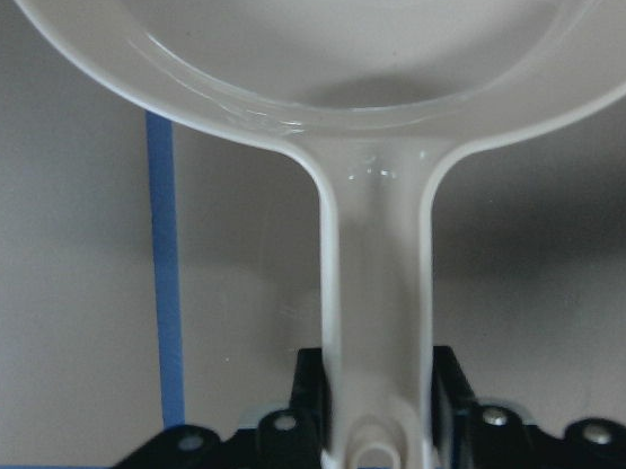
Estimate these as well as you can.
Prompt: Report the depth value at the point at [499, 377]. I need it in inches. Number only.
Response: 9.2

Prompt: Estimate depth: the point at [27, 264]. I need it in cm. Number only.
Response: 22.3

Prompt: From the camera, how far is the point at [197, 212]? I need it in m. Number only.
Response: 0.218

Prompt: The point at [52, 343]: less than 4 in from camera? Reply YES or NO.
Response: NO.

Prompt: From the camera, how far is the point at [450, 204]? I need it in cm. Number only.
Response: 21.7

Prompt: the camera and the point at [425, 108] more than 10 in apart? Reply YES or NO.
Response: NO.

